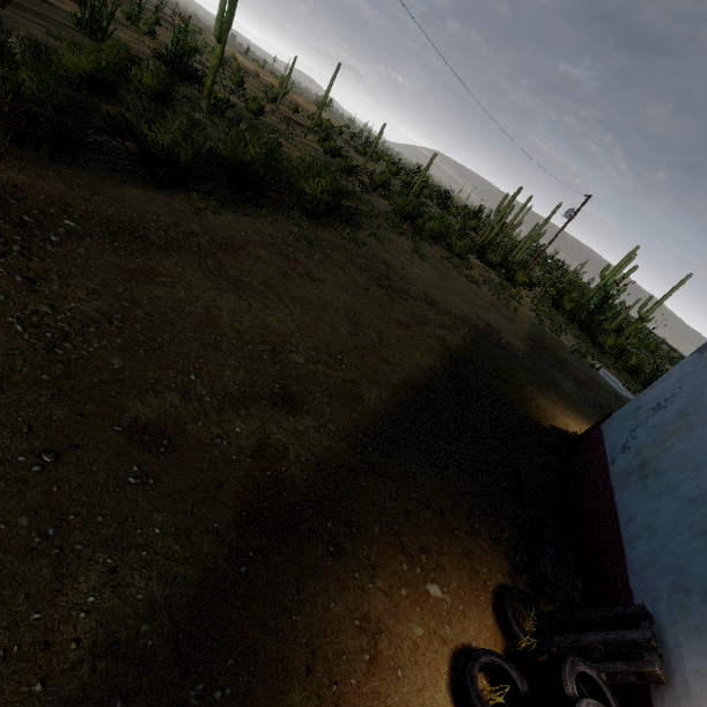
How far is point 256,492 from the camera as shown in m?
4.07

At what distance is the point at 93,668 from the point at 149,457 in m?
1.67

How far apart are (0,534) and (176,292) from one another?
13.3 feet

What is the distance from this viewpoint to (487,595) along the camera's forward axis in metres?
4.60

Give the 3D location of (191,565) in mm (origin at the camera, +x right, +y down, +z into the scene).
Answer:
(-1392, 1820, 3220)

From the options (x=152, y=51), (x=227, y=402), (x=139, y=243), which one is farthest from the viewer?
(x=152, y=51)

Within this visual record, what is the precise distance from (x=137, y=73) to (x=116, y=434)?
18357 mm

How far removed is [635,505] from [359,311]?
6.42m

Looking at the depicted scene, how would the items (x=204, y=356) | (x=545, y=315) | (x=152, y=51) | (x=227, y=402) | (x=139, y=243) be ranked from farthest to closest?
(x=152, y=51) > (x=545, y=315) > (x=139, y=243) > (x=204, y=356) > (x=227, y=402)

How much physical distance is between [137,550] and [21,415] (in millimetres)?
1672

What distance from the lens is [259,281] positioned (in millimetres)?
7786

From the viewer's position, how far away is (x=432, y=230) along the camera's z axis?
22.8 m

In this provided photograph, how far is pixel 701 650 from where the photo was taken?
352cm

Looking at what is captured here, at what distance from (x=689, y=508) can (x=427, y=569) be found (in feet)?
12.1

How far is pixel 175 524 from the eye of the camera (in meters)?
3.42

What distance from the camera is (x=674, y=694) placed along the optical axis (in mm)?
3441

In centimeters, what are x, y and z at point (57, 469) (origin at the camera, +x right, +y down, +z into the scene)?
(-258, 101, 328)

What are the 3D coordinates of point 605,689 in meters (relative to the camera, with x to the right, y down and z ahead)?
(2.40, 3.19, 3.50)

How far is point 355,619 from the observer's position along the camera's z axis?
3555 millimetres

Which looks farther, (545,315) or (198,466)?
(545,315)

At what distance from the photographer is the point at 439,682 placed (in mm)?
3522

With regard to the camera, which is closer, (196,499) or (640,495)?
(196,499)

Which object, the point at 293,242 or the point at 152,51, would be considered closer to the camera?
the point at 293,242
